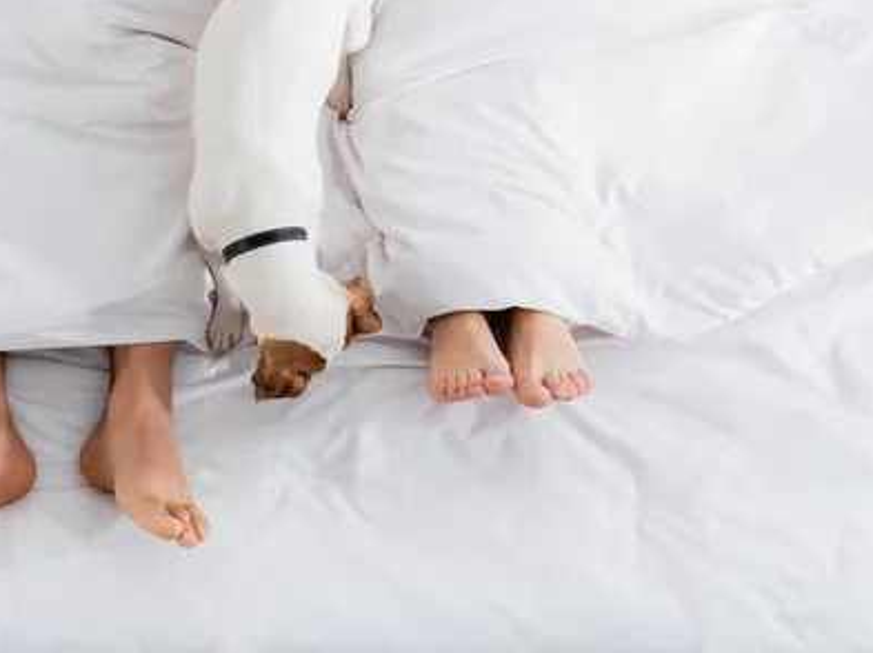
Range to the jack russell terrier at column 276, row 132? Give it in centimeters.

Looks like 199.8 centimeters.

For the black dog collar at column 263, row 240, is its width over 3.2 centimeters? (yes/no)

no

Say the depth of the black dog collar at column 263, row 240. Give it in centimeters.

It's roughly 198.9 centimeters from the lens.

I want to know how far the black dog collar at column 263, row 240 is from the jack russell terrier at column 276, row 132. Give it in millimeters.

Around 109 millimeters, point to point.

